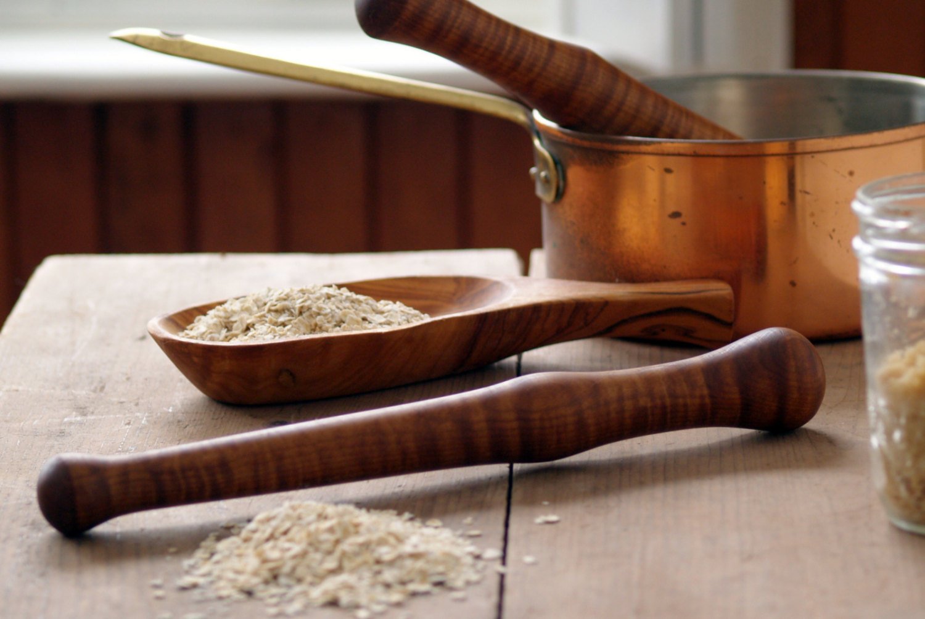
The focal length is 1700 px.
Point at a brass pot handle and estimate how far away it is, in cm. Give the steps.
Location: (357, 83)
Endpoints: (109, 35), (557, 165)
Size in the image = √((557 - 109)² + (165 - 35)²) = 466 px
Physical size ≈ 21.0 cm
Distance = focal length · physical size / size in the image = 1700 · 21.0 / 466 = 76.6 cm
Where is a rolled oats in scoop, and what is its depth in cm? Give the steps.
Location: (298, 315)
Endpoints: (179, 333), (429, 316)
Size in the image = √((429 - 179)² + (333 - 316)²) = 251 px
Physical size ≈ 10.3 cm
Distance = focal length · physical size / size in the image = 1700 · 10.3 / 251 = 69.8 cm
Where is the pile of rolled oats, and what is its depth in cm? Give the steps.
Location: (333, 561)
Endpoints: (186, 561), (497, 555)
Size in the image = √((497 - 186)² + (561 - 555)²) = 311 px
Physical size ≈ 10.0 cm
Distance = focal length · physical size / size in the image = 1700 · 10.0 / 311 = 54.7 cm
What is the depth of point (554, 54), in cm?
73.7
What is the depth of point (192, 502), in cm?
56.9
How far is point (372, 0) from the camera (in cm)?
68.5
